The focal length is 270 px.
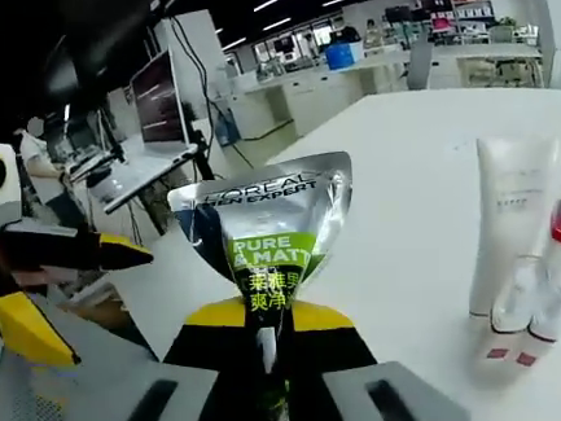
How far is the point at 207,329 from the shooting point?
8.2 centimetres

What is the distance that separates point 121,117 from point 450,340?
5.461 meters

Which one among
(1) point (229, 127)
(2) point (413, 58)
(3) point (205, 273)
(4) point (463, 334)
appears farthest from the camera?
(1) point (229, 127)

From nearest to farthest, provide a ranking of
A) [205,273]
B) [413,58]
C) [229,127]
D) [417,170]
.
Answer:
[205,273], [417,170], [413,58], [229,127]

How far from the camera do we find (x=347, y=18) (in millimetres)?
4346

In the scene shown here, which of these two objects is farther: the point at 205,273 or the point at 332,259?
the point at 205,273

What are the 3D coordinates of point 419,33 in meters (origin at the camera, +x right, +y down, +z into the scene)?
(2.511, -3.044, 3.605)

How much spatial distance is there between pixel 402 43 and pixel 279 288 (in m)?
5.409

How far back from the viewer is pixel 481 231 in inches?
5.85

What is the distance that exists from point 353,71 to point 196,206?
277.3cm

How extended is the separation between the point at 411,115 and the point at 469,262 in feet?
1.946

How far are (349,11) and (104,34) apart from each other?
5.490 metres

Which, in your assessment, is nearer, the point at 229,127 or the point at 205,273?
the point at 205,273

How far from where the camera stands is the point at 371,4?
13.235ft

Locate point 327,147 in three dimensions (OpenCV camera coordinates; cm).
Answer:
(12.5, -16.7, 70.5)

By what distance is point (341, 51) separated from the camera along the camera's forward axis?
93.39 inches

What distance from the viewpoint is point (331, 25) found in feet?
14.604

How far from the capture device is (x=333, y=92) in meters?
2.494

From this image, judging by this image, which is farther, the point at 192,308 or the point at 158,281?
the point at 158,281

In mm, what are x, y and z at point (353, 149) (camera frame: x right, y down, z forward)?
(177, -145, 634)

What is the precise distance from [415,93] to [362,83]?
191.0 centimetres

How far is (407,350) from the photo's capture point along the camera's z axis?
0.209 m

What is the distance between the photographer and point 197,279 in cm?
40.4
